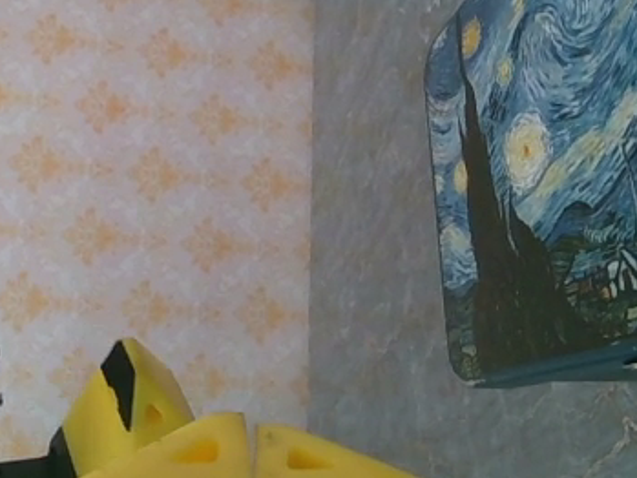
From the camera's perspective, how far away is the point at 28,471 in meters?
0.222

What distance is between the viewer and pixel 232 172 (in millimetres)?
777

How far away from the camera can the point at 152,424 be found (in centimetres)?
17.9

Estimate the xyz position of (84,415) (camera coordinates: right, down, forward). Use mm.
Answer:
(-68, 51, 206)

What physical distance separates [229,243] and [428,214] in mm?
356

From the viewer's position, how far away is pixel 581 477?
299mm

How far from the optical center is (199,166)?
2.518 ft

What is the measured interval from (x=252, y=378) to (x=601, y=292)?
0.606 m

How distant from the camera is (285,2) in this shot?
2.689ft

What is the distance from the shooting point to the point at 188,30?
0.785m

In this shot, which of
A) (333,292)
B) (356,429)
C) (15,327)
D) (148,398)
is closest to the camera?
(148,398)

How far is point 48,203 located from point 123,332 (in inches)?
6.08

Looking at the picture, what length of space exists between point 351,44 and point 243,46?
22.1 centimetres

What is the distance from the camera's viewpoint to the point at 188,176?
30.03 inches

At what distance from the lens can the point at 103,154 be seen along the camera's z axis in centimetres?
74.0

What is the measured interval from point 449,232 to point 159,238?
21.13 inches

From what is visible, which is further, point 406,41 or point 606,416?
point 406,41

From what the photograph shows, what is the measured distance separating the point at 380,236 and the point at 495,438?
0.652ft

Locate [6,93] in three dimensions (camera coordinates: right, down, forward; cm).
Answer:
(-33.0, -15.3, 72.0)

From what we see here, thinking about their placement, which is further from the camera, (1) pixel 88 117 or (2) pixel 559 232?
(1) pixel 88 117

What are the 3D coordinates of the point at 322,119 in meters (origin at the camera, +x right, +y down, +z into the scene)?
(0.003, -0.117, 0.696)

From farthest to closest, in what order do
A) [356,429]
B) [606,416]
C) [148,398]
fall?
[356,429] > [606,416] > [148,398]

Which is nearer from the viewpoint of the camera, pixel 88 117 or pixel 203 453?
pixel 203 453
